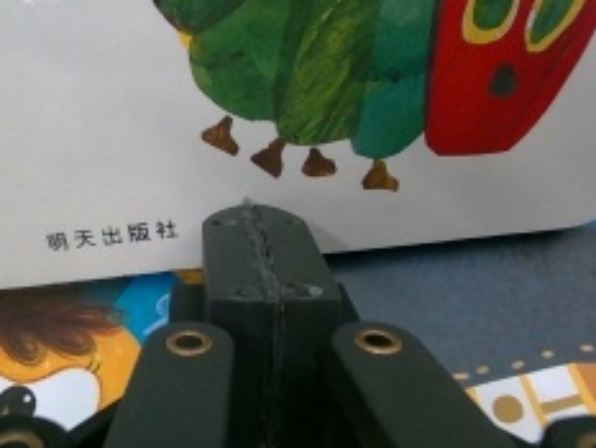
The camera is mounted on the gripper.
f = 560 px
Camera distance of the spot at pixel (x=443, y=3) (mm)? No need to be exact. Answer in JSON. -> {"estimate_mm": 95}
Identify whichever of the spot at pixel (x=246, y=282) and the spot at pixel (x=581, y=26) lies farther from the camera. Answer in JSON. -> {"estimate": "spot at pixel (x=581, y=26)"}
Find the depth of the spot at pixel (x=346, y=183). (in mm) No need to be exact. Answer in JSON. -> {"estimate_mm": 107}
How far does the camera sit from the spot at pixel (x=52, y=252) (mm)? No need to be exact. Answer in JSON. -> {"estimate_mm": 102}
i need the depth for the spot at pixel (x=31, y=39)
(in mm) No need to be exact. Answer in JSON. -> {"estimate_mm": 86}
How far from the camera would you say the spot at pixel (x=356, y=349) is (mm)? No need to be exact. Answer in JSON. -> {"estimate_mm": 67}
